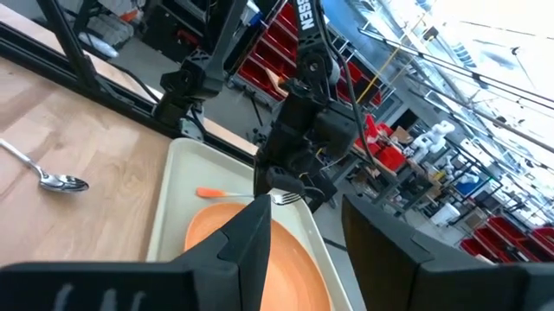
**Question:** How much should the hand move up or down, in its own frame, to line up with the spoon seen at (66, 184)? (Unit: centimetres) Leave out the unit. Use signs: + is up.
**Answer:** -8.2

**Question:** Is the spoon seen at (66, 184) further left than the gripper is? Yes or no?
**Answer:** yes

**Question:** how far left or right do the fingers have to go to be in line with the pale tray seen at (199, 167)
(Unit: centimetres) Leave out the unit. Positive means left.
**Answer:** 15.7

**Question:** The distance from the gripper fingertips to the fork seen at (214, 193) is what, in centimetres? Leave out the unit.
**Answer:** 39.6

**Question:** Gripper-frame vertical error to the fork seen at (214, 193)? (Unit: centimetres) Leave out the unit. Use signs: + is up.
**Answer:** -17.4

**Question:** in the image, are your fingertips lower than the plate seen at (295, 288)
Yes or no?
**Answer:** no

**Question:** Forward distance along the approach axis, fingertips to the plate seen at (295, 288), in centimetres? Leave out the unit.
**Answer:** 22.8

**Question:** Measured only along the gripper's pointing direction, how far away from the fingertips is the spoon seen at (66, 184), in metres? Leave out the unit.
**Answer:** 0.184

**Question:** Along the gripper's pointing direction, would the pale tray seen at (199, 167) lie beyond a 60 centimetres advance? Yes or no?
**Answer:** no

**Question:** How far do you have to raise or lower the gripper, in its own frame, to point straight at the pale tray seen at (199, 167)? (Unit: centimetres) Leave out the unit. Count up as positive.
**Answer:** -14.4

